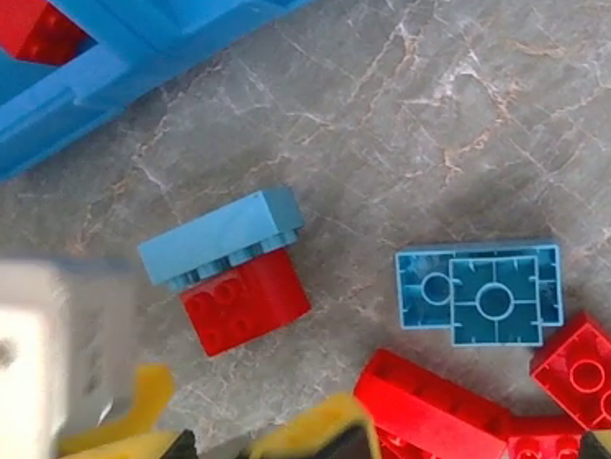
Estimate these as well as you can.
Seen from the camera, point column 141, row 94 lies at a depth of 28.3 centimetres.
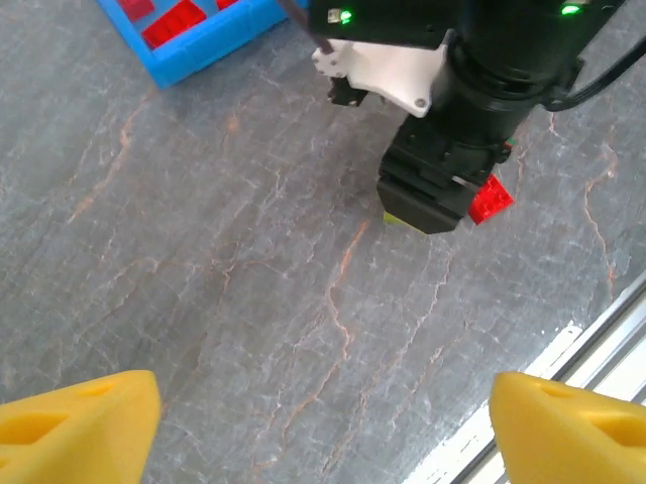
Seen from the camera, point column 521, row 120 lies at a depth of 21.7 centimetres.
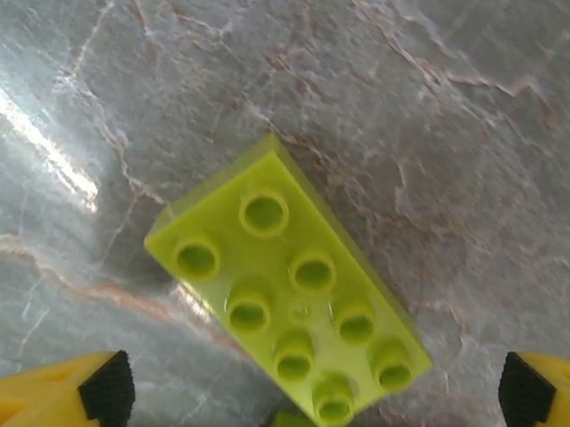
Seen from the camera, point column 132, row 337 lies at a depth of 12.0 centimetres.
